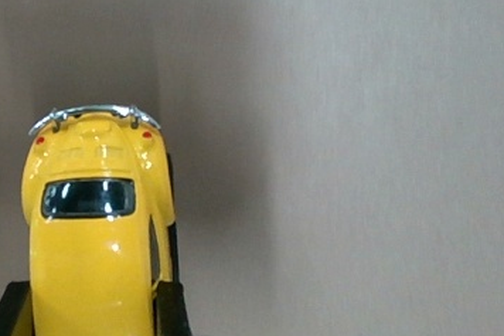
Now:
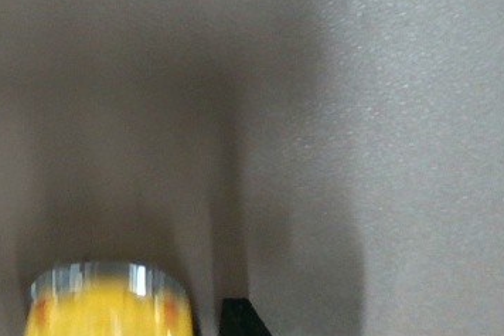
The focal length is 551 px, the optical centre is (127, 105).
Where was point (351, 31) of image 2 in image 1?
out of view
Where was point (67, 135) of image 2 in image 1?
out of view
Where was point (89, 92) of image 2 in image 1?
out of view
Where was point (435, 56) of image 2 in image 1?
out of view
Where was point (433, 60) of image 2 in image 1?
out of view
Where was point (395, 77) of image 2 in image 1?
out of view
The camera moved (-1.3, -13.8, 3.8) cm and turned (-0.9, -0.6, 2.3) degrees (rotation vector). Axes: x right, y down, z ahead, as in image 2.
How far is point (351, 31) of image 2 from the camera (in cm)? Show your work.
Match in image 1: out of view, so can't triangulate
Depth by eye ≈ 12.5 cm
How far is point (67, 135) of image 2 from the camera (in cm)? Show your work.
Match in image 1: out of view, so can't triangulate
Depth by eye ≈ 14.2 cm
